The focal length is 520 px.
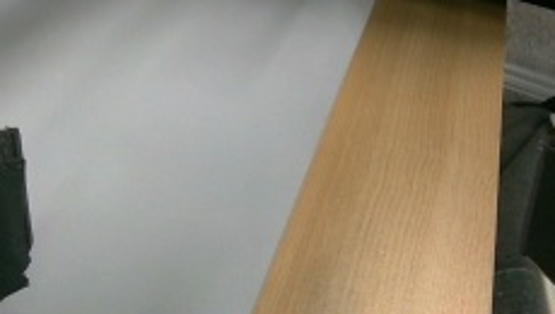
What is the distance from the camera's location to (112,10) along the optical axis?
9.18 inches

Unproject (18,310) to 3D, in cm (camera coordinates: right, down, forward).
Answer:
(-7.1, 4.2, 13.7)

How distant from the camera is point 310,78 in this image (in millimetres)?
225

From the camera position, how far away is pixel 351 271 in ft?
0.602

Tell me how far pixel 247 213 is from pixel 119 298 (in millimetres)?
49

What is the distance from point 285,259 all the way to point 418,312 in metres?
0.046

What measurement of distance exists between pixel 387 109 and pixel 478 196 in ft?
0.182

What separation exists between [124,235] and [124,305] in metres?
0.023

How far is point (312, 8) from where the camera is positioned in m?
0.261

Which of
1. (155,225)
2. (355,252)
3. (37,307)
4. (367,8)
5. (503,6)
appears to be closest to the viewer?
(37,307)

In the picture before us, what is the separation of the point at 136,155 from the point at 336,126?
9.2 cm

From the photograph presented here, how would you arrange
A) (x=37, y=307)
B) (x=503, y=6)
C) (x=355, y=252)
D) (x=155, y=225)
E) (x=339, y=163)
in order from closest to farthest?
(x=37, y=307)
(x=155, y=225)
(x=355, y=252)
(x=339, y=163)
(x=503, y=6)

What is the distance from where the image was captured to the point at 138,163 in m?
0.178

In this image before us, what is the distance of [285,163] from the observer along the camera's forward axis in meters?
0.190

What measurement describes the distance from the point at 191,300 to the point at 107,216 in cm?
3.9

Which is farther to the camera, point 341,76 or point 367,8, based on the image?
point 367,8

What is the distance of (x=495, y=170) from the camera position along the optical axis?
0.758ft

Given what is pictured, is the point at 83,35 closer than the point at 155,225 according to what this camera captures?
No

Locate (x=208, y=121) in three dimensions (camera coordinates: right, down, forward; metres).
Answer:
(-0.026, -0.013, 0.197)

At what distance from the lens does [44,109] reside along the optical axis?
18.6cm

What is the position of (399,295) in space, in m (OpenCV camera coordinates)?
(0.040, 0.046, 0.181)

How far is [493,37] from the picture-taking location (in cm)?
30.4

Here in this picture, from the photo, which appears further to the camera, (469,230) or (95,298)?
(469,230)
